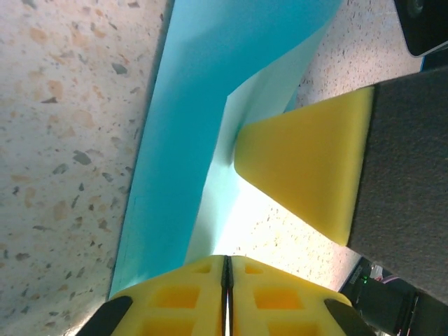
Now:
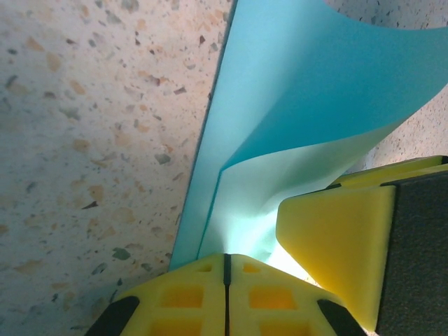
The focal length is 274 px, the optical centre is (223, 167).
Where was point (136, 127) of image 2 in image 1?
[93, 31]
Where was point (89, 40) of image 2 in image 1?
out of view
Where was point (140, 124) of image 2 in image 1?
[96, 29]
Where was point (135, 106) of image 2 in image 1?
[91, 9]
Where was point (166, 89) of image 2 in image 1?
[121, 0]
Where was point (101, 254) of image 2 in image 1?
[62, 154]
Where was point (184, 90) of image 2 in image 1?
[137, 5]
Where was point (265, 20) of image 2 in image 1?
out of view
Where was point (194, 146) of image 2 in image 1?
[149, 63]
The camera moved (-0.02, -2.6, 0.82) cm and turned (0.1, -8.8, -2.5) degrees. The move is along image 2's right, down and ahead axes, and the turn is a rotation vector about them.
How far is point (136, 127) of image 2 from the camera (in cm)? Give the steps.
Match in image 1: (93, 31)
Lens distortion: small
Without the rotation = (93, 31) rotated by (-0.1, 8.8, 2.5) degrees = (147, 35)
Disparity in y = 35 − 127 = -92 px
Pixels from centre = 35 − 167 = -132 px
Depth = (focal length × move down − pixels from centre × move ahead) / disparity = (274 × (-2.6) − (-132) × 0.82) / (-92) = (-712.4 − (-108.24)) / (-92) = -604.16 / (-92) = 6.6 cm
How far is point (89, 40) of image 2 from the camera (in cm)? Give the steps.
Match in image 1: out of view, so can't triangulate
Depth ≈ 5.3 cm
